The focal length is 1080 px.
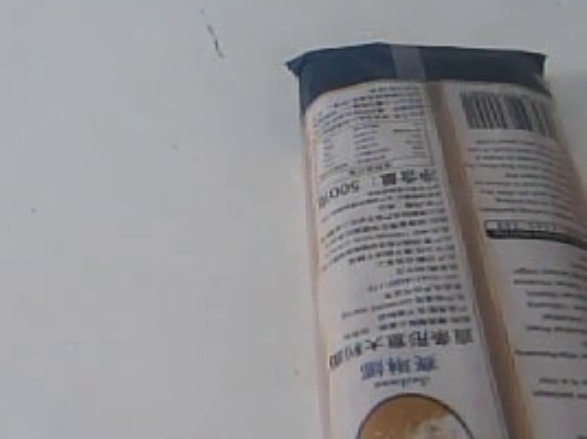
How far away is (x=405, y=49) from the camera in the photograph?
1.304 ft

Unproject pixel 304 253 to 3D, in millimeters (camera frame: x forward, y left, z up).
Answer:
(370, -4, -12)

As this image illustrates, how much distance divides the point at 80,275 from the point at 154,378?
0.058 m

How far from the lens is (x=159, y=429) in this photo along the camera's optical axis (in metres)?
0.313

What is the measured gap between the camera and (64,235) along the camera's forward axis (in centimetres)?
38.3

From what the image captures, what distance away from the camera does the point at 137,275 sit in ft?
1.199

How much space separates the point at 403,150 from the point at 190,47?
0.546 ft

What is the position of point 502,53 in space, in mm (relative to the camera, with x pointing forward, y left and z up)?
(402, -73, 58)

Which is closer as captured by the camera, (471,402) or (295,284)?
(471,402)

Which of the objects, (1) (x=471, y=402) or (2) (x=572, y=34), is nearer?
(1) (x=471, y=402)

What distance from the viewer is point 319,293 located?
321mm

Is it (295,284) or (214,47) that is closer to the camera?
(295,284)

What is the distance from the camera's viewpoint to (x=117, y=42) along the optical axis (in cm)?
48.6

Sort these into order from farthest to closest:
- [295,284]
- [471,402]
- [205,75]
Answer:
[205,75] > [295,284] > [471,402]

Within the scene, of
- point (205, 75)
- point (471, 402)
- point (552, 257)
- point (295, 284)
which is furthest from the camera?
point (205, 75)

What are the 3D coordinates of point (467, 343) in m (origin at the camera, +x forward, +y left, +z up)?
(0.282, -0.044, -0.032)

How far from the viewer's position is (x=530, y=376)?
27.4 cm

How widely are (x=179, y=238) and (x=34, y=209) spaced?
0.193ft

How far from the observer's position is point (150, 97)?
450 millimetres

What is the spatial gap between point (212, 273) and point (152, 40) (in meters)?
0.160

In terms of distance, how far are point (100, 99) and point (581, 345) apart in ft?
0.787

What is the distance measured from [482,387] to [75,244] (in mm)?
166

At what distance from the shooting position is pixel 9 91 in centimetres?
46.0
